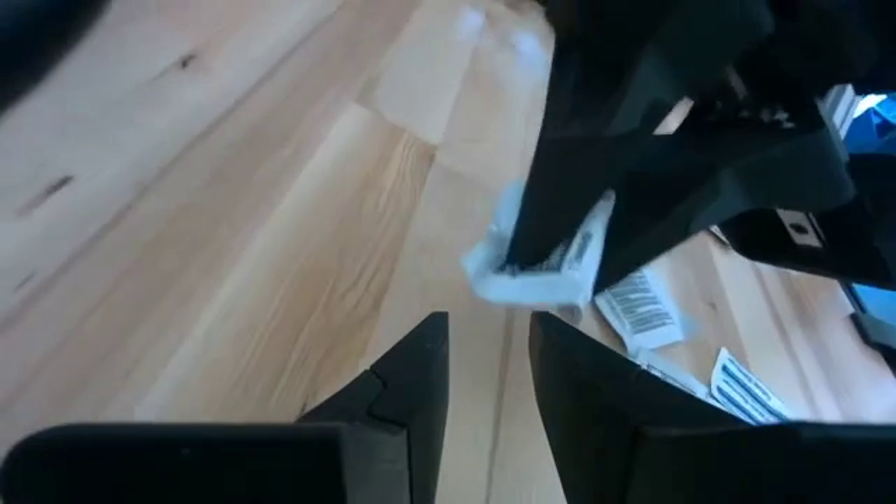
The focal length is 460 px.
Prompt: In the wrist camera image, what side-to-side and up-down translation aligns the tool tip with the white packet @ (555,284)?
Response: Right 16mm, up 10mm.

